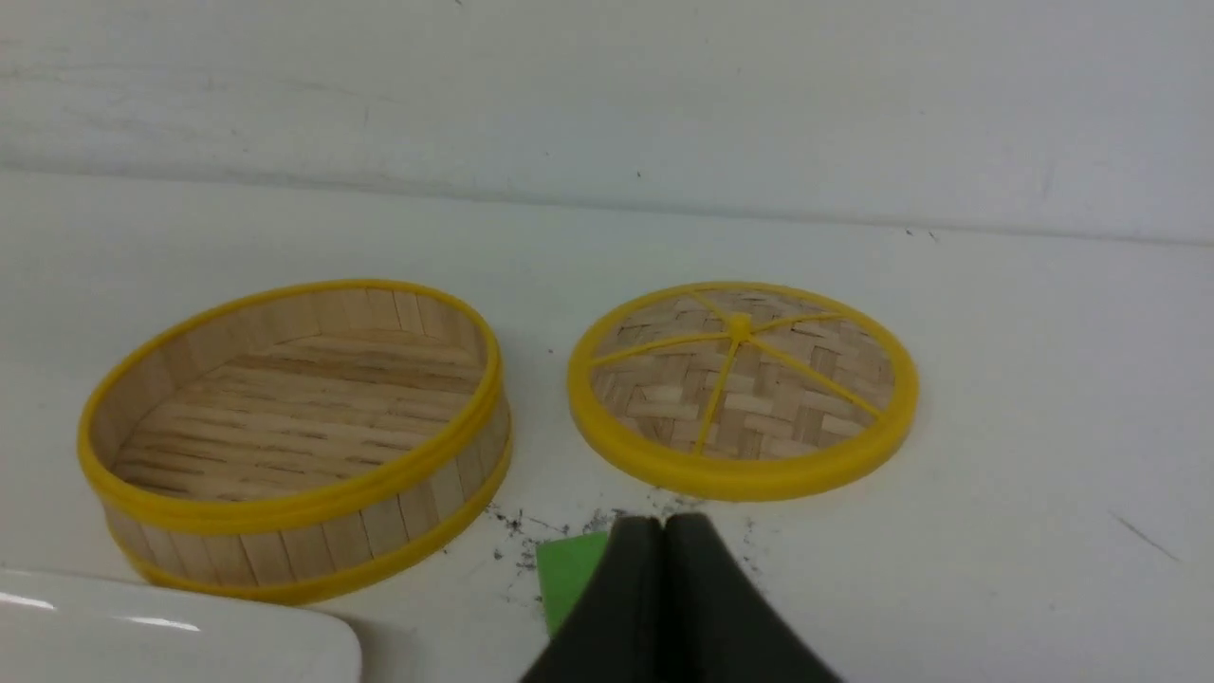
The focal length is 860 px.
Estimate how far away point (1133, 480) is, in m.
0.464
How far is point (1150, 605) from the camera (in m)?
0.395
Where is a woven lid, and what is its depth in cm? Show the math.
Pixel: (744, 385)
Edges: (570, 391), (916, 391)
Span in pixels = 916 − 570 = 346 px
True span ≈ 20.6 cm
Depth = focal length × true span / span in pixels = 860 × 20.6 / 346 = 51.2 cm
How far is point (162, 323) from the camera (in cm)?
65.7
